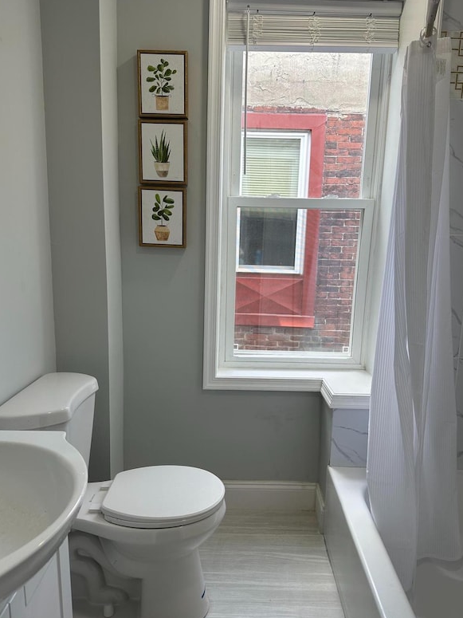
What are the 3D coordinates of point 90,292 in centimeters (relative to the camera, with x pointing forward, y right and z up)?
(182, -54, 6)

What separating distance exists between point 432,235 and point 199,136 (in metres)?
1.00

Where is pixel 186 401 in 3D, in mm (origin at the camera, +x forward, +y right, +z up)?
(2119, -203, -414)

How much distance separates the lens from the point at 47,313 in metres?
1.77

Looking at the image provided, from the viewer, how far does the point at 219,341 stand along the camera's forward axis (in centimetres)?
220

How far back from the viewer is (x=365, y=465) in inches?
74.4

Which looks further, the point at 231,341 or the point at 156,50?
the point at 231,341

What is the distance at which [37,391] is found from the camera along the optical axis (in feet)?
5.07

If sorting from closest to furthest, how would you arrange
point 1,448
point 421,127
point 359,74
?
point 1,448 → point 421,127 → point 359,74

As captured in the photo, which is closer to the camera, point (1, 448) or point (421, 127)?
point (1, 448)

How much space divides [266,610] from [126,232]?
1.52 meters

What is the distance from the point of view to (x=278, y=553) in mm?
1916

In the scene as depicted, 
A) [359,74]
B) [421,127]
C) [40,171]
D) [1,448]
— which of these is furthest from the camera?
[359,74]

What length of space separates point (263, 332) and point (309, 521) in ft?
2.90

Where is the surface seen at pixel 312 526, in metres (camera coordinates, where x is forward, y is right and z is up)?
(2.09, 0.36, -0.97)

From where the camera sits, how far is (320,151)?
2060 mm

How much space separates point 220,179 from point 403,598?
1.55 meters

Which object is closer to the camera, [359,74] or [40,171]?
[40,171]

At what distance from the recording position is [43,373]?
1737mm

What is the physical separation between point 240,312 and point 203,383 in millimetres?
367

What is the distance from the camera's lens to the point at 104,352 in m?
1.85

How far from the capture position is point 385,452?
5.02ft

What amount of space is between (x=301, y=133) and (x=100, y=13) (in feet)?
2.90
